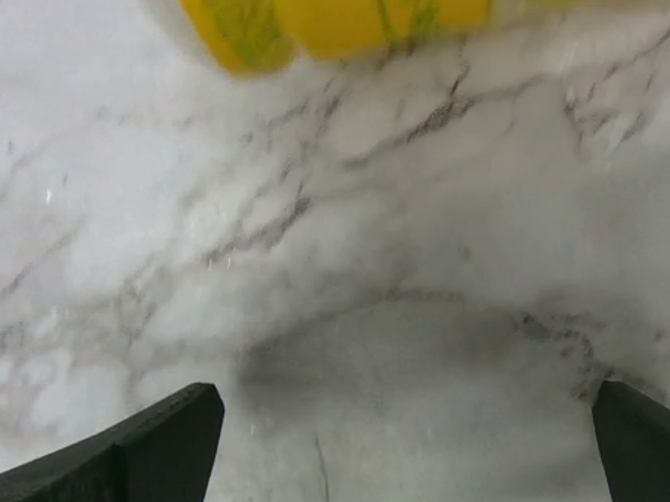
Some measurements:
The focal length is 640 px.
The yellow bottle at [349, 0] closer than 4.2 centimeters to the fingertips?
nope
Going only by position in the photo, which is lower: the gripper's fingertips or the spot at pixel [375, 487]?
the spot at pixel [375, 487]
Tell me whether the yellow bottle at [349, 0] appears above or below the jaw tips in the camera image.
above
